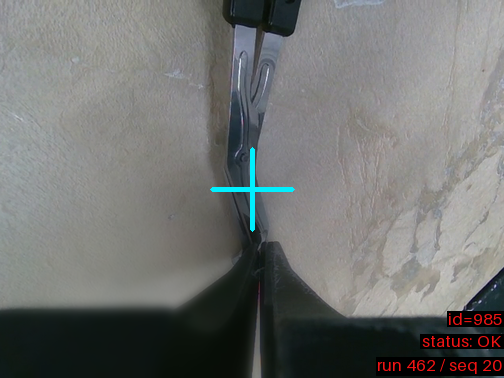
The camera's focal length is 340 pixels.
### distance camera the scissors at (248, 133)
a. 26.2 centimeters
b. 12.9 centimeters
b. 12.9 centimeters

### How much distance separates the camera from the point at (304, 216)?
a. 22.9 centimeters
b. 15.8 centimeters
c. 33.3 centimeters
b. 15.8 centimeters

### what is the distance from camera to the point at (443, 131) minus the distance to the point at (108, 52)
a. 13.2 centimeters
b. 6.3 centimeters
b. 6.3 centimeters

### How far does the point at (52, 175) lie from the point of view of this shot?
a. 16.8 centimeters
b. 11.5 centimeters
b. 11.5 centimeters

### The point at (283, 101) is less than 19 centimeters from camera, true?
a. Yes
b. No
a. Yes

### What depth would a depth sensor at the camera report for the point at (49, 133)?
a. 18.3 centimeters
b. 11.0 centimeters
b. 11.0 centimeters

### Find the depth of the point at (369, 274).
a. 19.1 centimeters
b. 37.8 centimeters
a. 19.1 centimeters

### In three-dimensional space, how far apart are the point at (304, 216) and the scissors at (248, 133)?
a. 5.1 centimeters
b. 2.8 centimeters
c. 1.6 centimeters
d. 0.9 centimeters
a. 5.1 centimeters

